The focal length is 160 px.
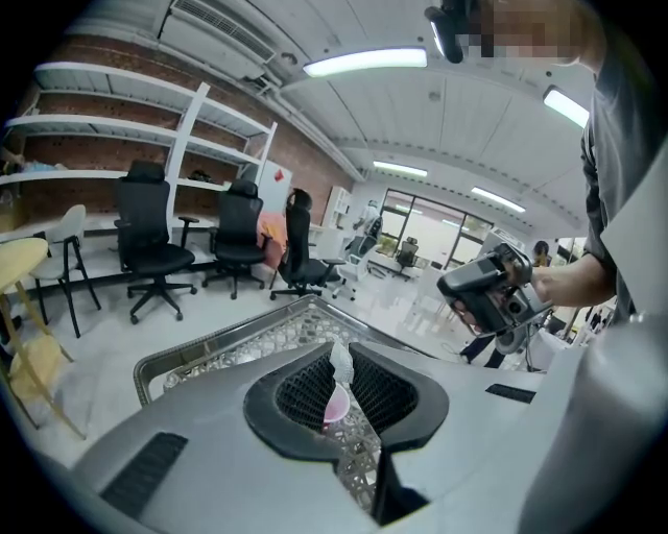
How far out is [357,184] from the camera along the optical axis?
4.477 m

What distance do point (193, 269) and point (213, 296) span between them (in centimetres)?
57.4

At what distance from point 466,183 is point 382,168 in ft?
6.884

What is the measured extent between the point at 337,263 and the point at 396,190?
3.852 meters

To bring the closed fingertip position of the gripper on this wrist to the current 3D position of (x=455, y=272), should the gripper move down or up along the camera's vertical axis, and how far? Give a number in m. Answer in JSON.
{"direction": "up", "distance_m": 0.045}

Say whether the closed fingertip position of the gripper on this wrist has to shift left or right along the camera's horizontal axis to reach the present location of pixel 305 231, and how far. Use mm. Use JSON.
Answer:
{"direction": "left", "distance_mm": 256}

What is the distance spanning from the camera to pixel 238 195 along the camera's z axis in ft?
4.624

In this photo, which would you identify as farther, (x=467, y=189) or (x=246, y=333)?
(x=467, y=189)

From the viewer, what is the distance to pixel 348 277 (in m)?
1.893

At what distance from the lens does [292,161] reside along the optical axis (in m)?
2.445

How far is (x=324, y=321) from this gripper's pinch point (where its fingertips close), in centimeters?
42.6

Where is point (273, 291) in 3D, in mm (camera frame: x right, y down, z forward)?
(-652, 258, 1507)

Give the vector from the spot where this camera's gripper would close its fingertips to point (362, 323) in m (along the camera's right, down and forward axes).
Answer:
(0.077, 0.157, 0.439)

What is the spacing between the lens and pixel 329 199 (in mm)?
3840

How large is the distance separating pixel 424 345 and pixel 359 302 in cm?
94.5

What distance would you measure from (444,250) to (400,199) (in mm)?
1897

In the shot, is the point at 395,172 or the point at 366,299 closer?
the point at 366,299

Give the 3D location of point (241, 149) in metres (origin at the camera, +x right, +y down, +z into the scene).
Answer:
(-1.329, -1.588, 1.666)

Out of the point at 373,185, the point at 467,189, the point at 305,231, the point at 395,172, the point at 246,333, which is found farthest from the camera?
the point at 373,185

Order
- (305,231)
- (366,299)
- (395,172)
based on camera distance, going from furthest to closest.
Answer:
(395,172)
(366,299)
(305,231)

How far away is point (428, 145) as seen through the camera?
2.052 metres

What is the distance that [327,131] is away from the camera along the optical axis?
2.649 metres

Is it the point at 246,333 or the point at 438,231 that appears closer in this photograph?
the point at 246,333

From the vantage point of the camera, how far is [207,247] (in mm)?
1623

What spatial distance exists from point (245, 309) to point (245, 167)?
5.832 feet

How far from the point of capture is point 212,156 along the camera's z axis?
54.13 inches

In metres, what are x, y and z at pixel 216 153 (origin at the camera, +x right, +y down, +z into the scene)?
(-1.392, -1.276, 1.302)
